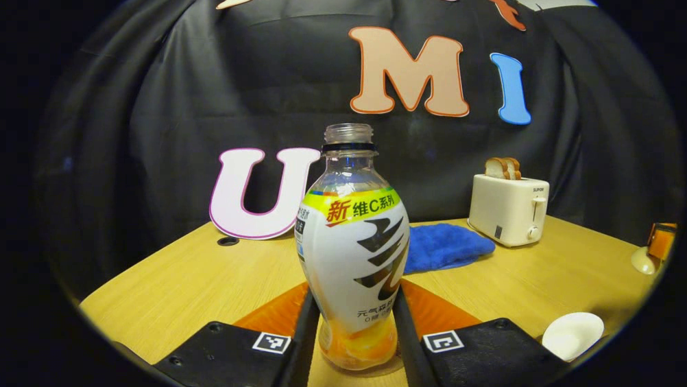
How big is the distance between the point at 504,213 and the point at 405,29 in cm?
65.7

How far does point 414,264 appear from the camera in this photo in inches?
13.00

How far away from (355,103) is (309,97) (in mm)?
127

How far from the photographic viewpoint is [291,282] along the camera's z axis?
1.036 feet

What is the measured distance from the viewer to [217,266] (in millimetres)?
343

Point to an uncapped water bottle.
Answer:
(354, 255)

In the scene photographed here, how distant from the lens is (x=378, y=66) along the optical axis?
506 mm

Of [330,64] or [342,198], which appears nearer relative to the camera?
[342,198]

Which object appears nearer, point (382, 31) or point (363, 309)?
point (363, 309)

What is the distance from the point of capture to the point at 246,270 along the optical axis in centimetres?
34.3

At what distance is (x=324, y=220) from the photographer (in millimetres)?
90

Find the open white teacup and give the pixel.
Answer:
(573, 335)

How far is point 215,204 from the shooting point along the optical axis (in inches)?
20.37

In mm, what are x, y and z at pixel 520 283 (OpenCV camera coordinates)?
(271, 166, 230)

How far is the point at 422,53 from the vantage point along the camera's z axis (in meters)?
0.497

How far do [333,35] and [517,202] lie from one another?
2.248 ft

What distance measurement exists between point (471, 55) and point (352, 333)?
33.46 inches

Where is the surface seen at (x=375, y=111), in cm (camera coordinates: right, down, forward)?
(8.3, -24.7, 54.0)
